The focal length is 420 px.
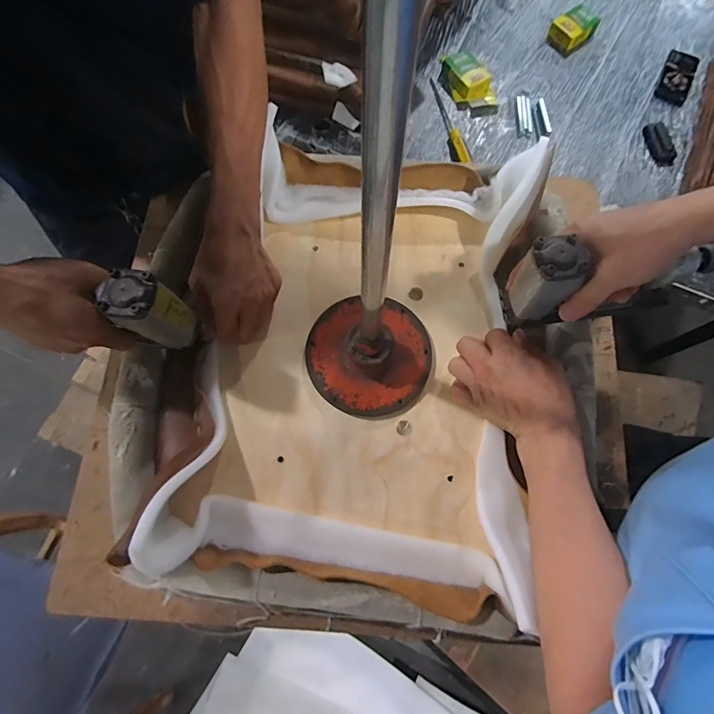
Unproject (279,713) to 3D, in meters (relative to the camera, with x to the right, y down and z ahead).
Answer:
(-0.219, 1.016, 1.198)

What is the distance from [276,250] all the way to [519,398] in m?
0.342

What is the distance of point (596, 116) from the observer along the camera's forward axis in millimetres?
1020

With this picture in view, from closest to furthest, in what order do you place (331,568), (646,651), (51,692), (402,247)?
1. (646,651)
2. (331,568)
3. (402,247)
4. (51,692)

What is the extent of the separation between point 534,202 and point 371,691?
1.354 m

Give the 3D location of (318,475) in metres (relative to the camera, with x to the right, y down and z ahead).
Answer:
(-0.042, 0.131, 0.466)

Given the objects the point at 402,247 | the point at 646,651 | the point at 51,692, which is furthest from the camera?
the point at 51,692

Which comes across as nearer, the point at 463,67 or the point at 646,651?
the point at 646,651

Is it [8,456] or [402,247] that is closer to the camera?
[402,247]

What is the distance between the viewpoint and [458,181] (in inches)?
21.54

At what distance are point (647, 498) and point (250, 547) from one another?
380 mm

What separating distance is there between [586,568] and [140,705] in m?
1.528

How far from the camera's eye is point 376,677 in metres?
1.213

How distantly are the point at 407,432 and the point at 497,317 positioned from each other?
18.2cm

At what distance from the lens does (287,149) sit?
1.749 feet

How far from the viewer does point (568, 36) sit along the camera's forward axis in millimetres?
1067

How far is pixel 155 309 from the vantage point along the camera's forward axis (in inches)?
14.65

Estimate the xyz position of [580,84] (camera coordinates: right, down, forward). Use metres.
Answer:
(0.569, -0.691, 1.042)

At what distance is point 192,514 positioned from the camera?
45.6 centimetres

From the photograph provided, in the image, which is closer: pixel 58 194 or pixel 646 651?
pixel 646 651

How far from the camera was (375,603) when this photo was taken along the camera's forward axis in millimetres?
411

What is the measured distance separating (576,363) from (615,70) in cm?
102.7

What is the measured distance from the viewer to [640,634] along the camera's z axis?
0.198 metres
